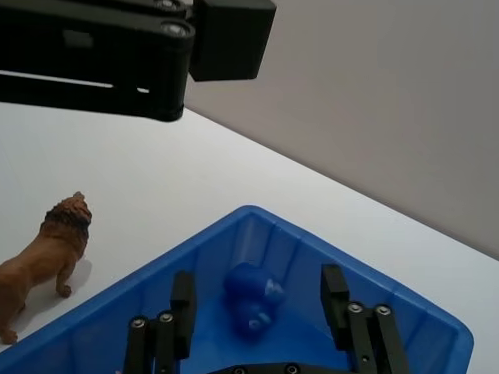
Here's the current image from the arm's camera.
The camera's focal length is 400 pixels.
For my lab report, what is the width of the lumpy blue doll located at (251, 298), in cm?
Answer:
In reality, the lumpy blue doll located at (251, 298) is 4.2 centimeters wide.
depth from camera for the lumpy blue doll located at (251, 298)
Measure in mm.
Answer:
The z-distance from the camera to the lumpy blue doll located at (251, 298) is 286 millimeters.
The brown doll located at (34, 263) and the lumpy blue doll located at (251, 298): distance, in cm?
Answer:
The actual distance between the brown doll located at (34, 263) and the lumpy blue doll located at (251, 298) is close to 14.9 centimeters.
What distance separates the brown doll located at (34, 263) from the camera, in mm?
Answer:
The brown doll located at (34, 263) lies at roughly 256 millimeters from the camera.
